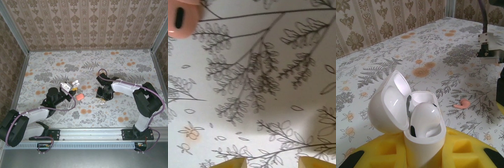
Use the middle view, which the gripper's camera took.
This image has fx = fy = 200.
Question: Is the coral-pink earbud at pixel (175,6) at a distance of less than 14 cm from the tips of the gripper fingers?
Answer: Yep

